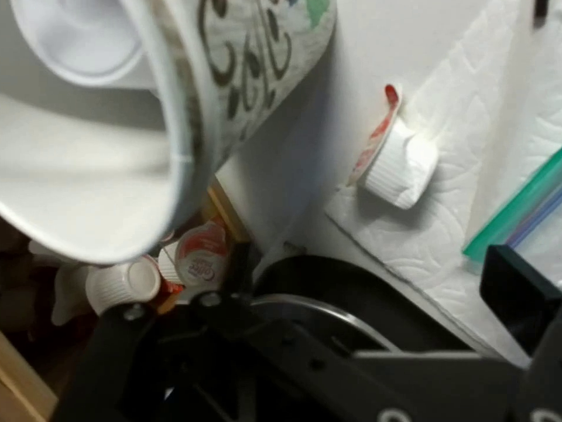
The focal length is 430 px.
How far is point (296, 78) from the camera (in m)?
0.146
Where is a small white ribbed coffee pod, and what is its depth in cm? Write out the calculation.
Position in the image: (124, 283)
Edges: (87, 295), (159, 274)
Span in the image = sqrt((159 - 87)^2 + (295 - 274)^2) = 75 px
Physical span: about 4.1 cm
Depth = focal length * physical span / span in the image = 430 * 4.1 / 75 = 23.5 cm
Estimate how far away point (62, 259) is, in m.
0.245
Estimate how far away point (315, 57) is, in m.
0.164
